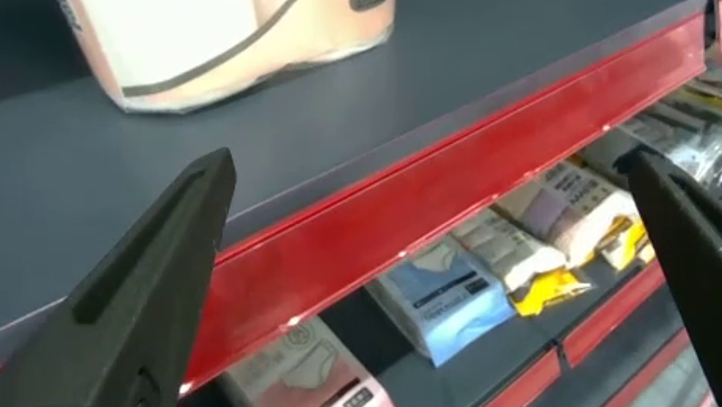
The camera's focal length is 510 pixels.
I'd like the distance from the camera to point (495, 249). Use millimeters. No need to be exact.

The estimated depth of point (495, 249) from the camera is 649 millimetres.

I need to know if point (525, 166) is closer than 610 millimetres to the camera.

yes

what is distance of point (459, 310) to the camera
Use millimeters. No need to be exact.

The camera is separated from point (459, 310) by 589 millimetres.

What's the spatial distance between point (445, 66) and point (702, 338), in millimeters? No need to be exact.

From point (445, 66) to point (702, 338) it is 195 millimetres.

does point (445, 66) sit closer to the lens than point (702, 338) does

no

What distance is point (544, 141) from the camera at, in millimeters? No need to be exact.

In camera coordinates, point (544, 141) has a depth of 259 millimetres.

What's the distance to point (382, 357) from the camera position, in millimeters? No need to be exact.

Along the camera's viewing axis, point (382, 357) is 599 millimetres out.

